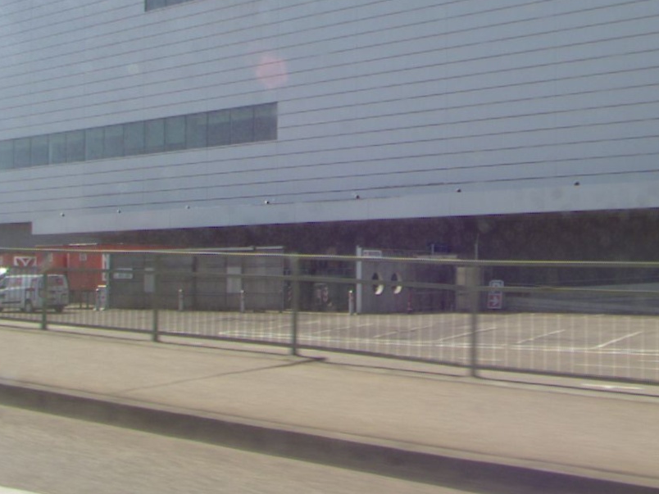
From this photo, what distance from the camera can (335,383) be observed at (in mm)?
8128

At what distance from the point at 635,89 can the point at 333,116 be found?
753 inches

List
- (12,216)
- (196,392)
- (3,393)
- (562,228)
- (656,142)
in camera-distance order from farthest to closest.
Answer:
(12,216)
(562,228)
(656,142)
(3,393)
(196,392)

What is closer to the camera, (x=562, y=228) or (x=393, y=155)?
(x=562, y=228)

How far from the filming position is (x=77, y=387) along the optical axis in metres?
8.06

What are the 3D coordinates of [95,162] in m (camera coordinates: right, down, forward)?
(-17.87, -6.28, 64.61)

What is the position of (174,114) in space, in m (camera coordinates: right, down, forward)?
(-11.10, -9.22, 59.86)

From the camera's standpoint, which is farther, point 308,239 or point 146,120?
point 146,120

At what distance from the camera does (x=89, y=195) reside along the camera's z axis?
64.9m

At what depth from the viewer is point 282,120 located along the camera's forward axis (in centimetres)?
5385

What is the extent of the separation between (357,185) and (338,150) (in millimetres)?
2712

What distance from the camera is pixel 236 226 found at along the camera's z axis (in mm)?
49975

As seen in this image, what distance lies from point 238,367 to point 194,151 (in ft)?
166

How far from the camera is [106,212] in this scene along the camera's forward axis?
63.7 metres

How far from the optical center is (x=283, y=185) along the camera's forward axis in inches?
2114

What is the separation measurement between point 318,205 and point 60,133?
3064 cm

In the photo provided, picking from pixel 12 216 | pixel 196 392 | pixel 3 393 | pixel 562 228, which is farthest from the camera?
pixel 12 216

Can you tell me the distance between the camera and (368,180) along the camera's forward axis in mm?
49728

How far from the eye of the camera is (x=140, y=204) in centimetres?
6158

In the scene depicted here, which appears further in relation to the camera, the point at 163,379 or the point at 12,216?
the point at 12,216

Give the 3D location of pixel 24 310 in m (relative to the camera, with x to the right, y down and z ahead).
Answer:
(-4.85, 0.97, 13.50)

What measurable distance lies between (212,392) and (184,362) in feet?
6.30

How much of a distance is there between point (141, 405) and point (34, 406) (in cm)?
145
